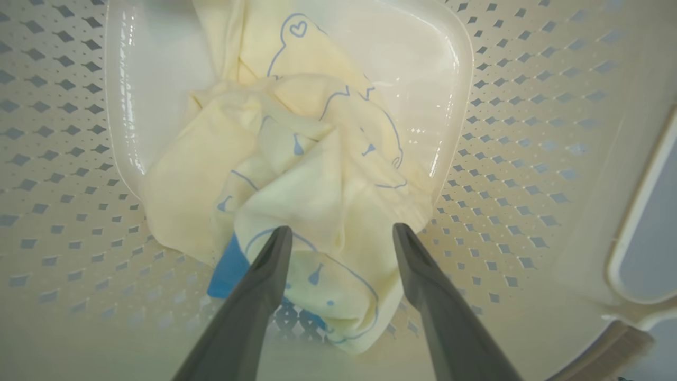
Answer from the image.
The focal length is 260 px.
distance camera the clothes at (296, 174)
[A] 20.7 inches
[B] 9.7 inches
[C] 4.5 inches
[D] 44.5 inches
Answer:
[C]
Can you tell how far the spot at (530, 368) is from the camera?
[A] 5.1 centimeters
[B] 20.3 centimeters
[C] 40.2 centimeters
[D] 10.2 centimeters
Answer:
[D]
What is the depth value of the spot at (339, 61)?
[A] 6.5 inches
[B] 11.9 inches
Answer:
[A]
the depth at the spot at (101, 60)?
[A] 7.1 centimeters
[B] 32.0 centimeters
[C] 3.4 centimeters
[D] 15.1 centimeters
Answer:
[D]
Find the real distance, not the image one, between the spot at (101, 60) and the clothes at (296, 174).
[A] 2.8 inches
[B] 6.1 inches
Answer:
[B]
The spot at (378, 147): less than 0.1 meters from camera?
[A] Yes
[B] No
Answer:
[B]
